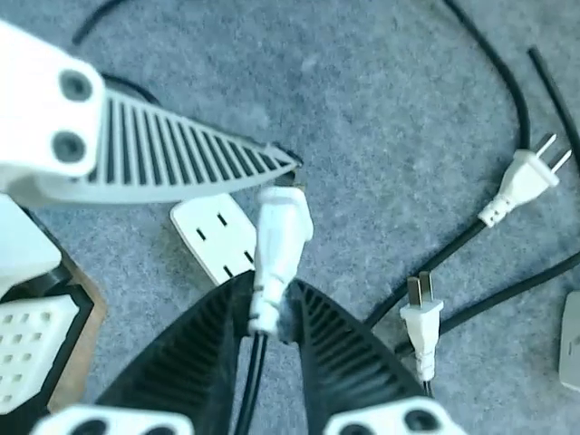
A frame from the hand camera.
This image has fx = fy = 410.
Input: How far is the point at (333,313) from where the picture was taken?
Output: 10.8 centimetres
Input: How far is the point at (520,418) from where the picture was taken?
Output: 21.0 centimetres
Input: How far is the point at (456,309) from where the picture was taken?
Output: 21.1 centimetres
Input: How far is the point at (186,82) from where the picture was taken?
Output: 21.1 centimetres
